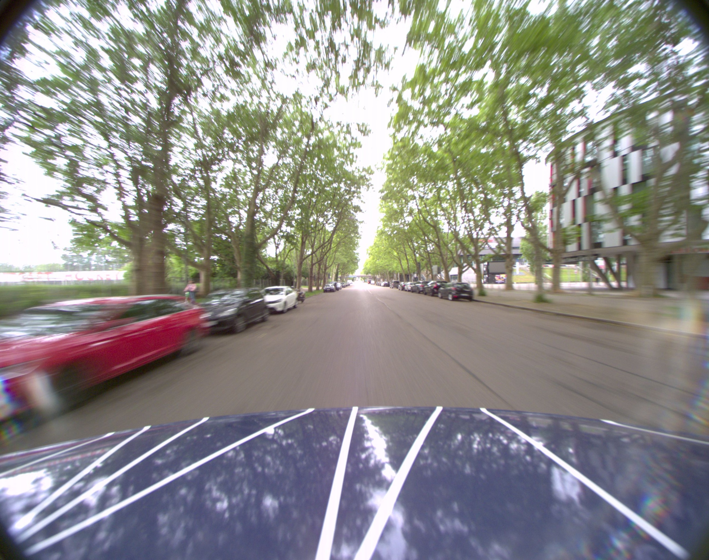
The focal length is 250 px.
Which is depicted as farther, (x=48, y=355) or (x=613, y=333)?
(x=613, y=333)

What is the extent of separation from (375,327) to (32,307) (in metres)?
15.8

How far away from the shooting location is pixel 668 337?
24.7 ft

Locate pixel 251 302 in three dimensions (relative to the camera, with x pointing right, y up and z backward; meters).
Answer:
(-3.99, -0.74, -9.50)

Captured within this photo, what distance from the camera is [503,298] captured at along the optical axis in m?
22.1

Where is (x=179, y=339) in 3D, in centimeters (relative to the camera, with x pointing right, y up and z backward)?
(-382, -122, -541)

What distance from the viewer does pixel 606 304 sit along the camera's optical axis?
14.8 m

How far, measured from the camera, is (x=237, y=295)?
9.04 m

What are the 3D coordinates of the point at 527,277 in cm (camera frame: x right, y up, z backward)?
(5243, 165, -7611)

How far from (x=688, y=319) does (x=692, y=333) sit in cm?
89

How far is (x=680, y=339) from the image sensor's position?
7.27 meters

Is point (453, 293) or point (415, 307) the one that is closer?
point (415, 307)

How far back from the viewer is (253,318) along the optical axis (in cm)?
937

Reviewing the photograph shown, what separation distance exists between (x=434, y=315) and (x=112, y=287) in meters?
22.7

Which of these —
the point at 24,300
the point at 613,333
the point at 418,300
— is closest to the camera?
the point at 613,333

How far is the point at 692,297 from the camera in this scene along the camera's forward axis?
27.0ft

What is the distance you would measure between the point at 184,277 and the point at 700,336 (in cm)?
2754

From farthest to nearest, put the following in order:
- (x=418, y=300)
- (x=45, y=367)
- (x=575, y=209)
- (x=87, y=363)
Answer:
(x=575, y=209) > (x=418, y=300) > (x=87, y=363) > (x=45, y=367)

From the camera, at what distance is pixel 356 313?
14.0 meters

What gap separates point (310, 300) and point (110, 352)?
19.9 m

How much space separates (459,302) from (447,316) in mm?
9960

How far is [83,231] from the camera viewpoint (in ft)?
54.0

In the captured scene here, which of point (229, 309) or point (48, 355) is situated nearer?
point (48, 355)
